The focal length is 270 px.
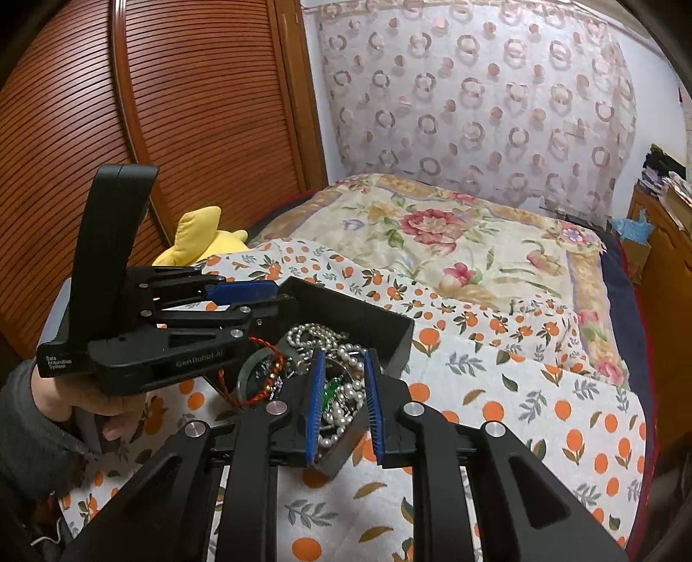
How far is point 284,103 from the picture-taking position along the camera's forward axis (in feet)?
3.10

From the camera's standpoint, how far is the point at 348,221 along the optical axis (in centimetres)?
98.3

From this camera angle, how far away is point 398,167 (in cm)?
185.2

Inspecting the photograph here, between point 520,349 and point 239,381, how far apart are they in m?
0.51

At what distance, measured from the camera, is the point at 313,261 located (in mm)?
675

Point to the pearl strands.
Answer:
[342,407]

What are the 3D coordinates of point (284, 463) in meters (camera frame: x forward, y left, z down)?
(0.064, 0.017, 0.049)

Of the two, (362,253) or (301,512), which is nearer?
(301,512)

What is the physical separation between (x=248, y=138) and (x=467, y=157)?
1.43 m

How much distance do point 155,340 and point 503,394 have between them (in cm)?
25.5

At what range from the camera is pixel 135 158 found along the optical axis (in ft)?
1.75

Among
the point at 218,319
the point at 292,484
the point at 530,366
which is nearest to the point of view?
the point at 218,319

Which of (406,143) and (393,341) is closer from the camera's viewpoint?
(393,341)

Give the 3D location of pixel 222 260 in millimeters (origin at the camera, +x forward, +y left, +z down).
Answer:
(408, 202, -53)

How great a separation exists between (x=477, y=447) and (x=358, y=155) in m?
2.21

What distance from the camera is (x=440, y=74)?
1.22 meters

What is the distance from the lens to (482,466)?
0.06m

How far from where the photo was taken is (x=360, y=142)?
1861mm
